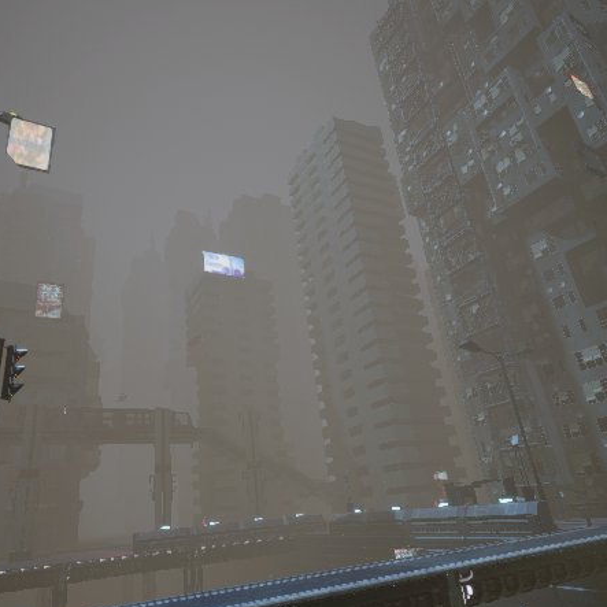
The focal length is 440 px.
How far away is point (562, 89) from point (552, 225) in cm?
1250

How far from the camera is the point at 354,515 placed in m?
45.5

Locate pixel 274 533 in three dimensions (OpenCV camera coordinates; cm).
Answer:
(-361, 2787, 5057)

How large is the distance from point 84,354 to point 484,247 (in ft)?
206

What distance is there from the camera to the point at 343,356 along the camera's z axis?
242 ft

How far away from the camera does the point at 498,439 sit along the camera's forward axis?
46.0 metres

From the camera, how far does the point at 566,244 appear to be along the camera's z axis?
1832 inches

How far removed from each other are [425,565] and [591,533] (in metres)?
14.4

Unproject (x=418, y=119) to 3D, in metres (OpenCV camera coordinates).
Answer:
(16.48, -26.75, 69.84)

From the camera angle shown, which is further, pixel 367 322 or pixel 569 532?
pixel 367 322

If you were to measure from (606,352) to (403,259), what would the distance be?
3972 centimetres

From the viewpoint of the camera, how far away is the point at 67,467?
2455 inches

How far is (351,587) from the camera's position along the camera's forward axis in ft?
52.4

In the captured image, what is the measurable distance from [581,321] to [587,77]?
2215 cm

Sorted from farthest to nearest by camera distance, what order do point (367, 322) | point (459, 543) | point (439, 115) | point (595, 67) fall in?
point (367, 322), point (439, 115), point (595, 67), point (459, 543)

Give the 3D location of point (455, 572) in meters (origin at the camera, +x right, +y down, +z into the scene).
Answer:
(7.00, 12.64, 20.42)

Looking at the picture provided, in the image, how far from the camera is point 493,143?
51901mm

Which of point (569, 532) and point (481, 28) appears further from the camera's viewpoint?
point (481, 28)

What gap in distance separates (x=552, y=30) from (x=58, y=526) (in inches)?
3345

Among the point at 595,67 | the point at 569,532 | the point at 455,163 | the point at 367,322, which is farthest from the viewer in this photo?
the point at 367,322

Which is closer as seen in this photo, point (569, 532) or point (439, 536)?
point (569, 532)

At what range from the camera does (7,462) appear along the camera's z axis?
58.6 metres

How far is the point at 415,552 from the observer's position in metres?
36.9
